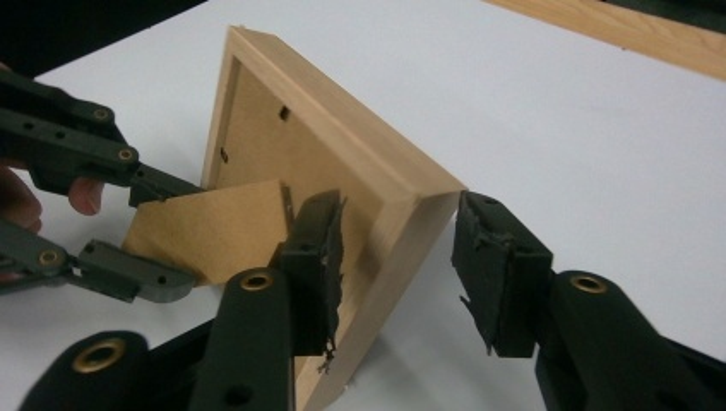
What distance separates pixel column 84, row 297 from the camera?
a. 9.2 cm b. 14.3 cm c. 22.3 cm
c

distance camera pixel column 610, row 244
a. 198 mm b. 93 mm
a

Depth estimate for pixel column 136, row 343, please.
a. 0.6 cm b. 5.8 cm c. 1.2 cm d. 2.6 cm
b

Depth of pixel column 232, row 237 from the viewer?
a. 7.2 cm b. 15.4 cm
b

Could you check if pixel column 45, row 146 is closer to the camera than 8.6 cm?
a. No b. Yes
a

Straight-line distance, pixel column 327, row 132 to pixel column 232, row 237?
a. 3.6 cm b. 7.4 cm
b

